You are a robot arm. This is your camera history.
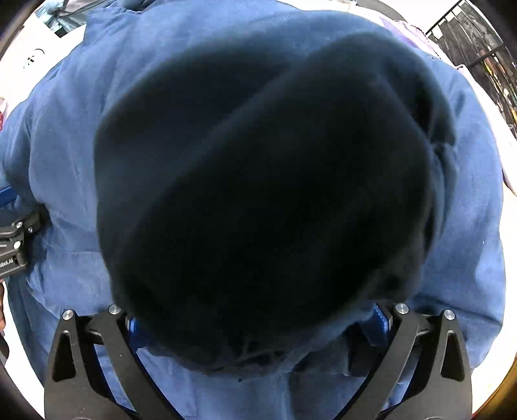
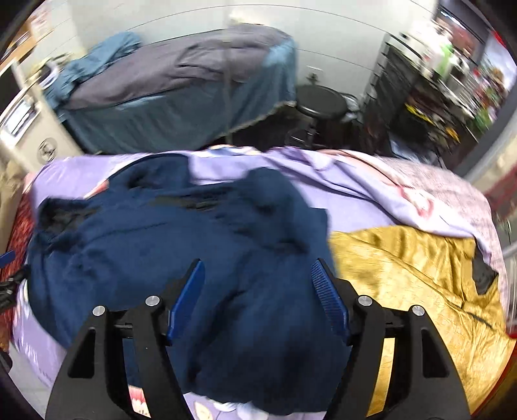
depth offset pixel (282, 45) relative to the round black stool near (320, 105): -222 mm
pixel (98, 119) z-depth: 908 mm
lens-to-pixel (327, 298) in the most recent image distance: 85 mm
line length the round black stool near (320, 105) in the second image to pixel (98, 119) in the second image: 1383 mm
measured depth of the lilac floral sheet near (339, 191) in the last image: 329 mm
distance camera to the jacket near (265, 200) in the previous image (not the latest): 76 mm
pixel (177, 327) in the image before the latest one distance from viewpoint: 75 mm
